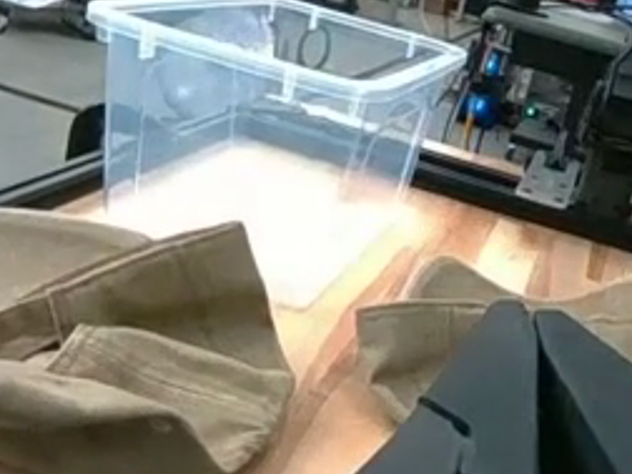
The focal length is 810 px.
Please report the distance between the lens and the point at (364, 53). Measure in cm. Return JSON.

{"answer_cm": 63.6}

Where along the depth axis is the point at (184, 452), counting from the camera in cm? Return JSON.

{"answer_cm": 32.9}

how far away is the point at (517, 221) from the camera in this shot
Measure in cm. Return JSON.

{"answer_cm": 68.1}

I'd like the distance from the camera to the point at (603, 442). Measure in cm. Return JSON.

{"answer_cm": 6.8}

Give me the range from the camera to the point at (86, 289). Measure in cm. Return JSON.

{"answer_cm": 40.8}

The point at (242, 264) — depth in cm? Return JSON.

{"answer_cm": 42.2}

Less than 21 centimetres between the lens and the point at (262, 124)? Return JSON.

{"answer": false}

